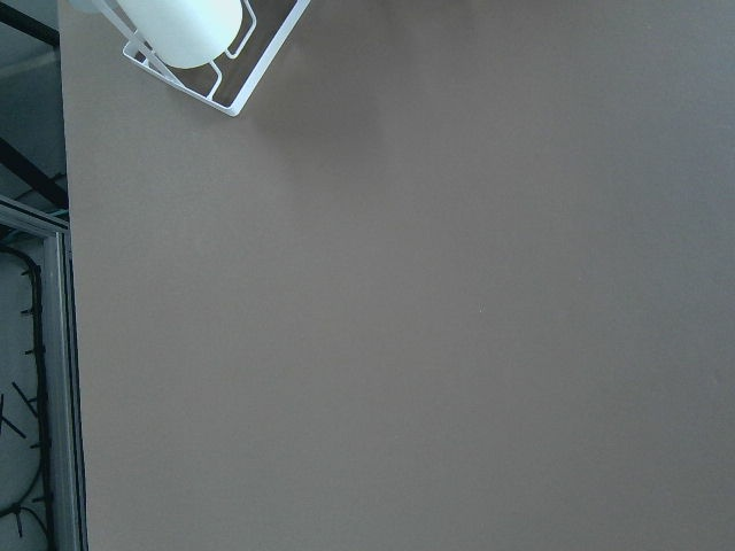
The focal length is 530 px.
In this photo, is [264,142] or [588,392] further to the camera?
[264,142]

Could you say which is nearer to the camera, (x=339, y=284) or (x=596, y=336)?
(x=596, y=336)

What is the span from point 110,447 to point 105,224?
195 millimetres

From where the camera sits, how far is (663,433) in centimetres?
37.1

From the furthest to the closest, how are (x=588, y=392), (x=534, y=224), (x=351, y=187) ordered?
(x=351, y=187) > (x=534, y=224) > (x=588, y=392)

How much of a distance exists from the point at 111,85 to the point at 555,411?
491 mm

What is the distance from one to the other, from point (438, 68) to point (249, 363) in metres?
0.293

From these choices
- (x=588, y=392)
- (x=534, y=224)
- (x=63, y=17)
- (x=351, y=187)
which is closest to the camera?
(x=588, y=392)

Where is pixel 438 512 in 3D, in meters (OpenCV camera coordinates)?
(0.051, 0.170, 0.388)

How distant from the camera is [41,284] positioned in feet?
4.392

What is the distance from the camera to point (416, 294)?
0.421m

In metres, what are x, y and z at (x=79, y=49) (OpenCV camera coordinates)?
(-0.286, -0.227, 0.528)

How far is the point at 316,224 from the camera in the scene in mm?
447

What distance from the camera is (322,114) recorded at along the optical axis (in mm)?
465

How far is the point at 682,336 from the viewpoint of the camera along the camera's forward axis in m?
0.381

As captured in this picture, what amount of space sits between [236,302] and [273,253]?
52 mm

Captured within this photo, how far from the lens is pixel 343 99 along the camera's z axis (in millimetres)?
464

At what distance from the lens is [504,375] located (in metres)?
0.397

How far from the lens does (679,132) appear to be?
1.338 ft

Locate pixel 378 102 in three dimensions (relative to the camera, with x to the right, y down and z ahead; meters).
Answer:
(0.009, -0.151, 0.458)

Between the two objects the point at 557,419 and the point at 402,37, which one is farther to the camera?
the point at 402,37

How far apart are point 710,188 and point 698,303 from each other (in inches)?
3.45

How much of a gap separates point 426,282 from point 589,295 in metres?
0.121
